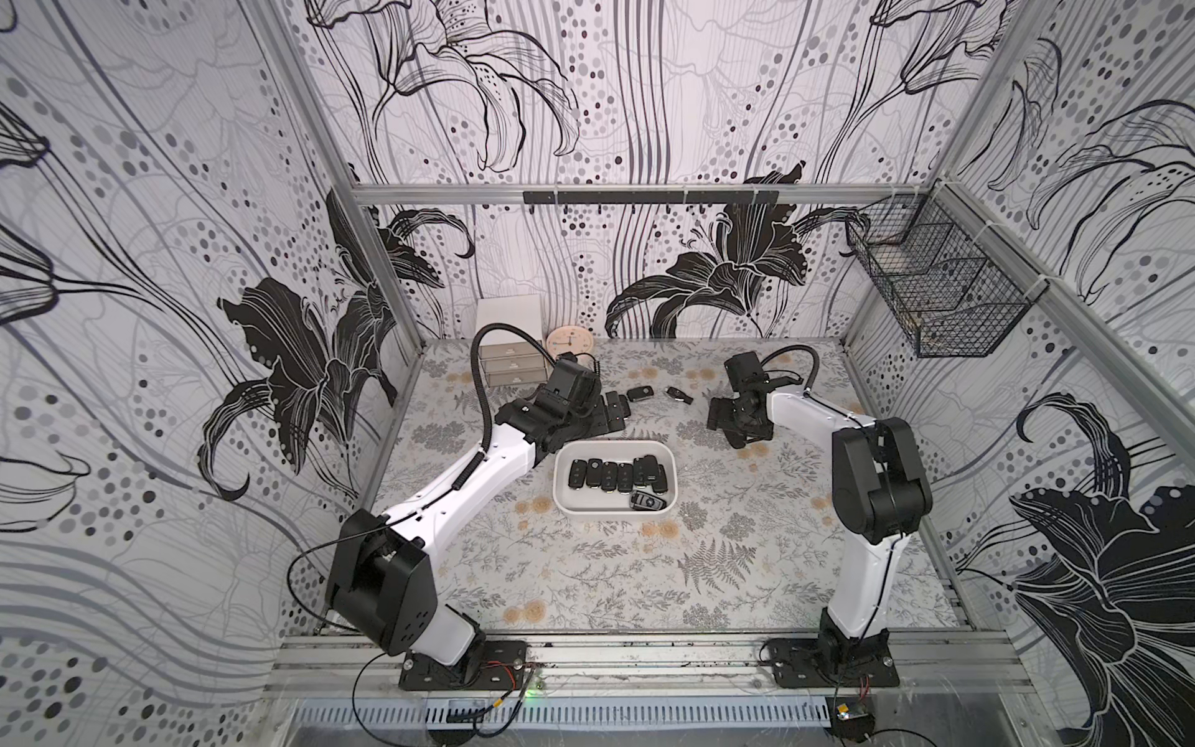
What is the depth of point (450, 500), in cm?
47.5
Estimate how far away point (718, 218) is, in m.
1.010
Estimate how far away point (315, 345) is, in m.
0.849
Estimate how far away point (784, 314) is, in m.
1.220
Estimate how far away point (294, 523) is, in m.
0.807
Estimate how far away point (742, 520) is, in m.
0.916
